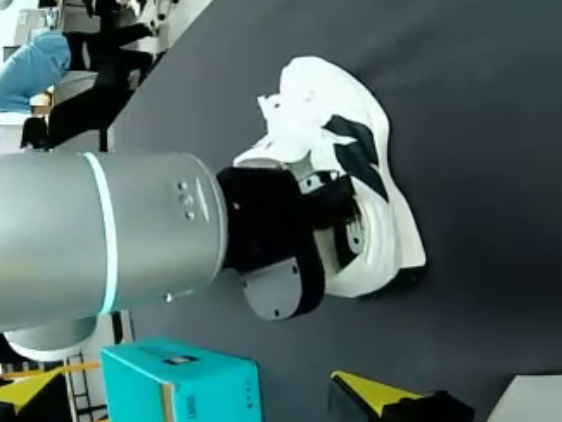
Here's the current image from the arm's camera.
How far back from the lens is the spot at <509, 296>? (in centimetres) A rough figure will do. 29 cm
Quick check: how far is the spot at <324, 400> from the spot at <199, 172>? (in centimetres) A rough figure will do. 38 cm
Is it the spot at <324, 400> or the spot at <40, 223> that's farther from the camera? the spot at <324, 400>
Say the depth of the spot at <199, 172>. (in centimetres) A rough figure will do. 22 cm
